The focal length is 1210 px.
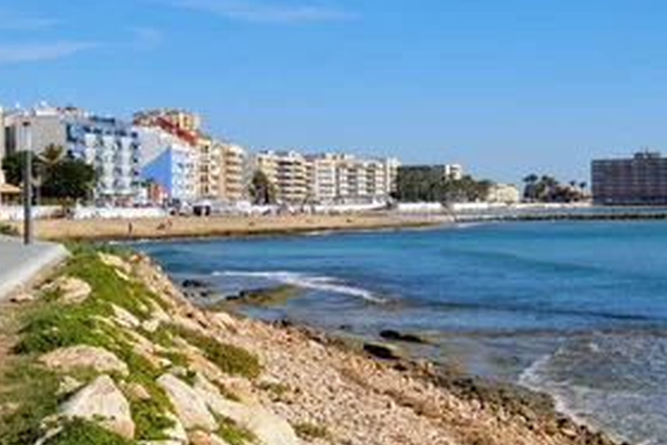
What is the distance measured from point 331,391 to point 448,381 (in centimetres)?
428

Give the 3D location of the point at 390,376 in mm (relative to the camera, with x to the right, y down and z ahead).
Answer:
(1005, 2739, 21800)

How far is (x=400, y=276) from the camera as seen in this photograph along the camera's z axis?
5470cm

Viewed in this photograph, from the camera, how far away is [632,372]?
24.3 metres

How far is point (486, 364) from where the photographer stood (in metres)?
25.1

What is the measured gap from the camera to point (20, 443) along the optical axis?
7491 millimetres

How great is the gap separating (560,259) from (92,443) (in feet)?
212

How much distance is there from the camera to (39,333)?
12075 mm

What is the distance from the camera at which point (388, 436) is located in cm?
1470

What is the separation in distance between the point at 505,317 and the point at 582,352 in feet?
28.0

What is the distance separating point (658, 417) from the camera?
63.2ft

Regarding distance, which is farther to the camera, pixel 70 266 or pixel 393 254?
pixel 393 254

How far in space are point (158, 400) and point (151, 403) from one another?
0.34 metres

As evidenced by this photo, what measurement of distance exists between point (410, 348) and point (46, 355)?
1692cm

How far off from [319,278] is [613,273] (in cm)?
1424

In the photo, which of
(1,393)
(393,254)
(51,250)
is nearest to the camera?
(1,393)

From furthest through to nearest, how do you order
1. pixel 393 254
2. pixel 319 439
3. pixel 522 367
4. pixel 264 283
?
pixel 393 254, pixel 264 283, pixel 522 367, pixel 319 439

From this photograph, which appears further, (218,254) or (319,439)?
(218,254)

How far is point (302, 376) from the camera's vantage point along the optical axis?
62.6 feet

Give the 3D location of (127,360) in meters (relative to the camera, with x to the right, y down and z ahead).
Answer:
(-1.99, 1.33, 11.64)

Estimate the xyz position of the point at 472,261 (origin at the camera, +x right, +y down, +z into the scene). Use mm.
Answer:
(7487, 2127, 66653)

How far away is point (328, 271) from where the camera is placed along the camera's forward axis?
58901 millimetres

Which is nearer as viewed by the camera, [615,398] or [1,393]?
[1,393]
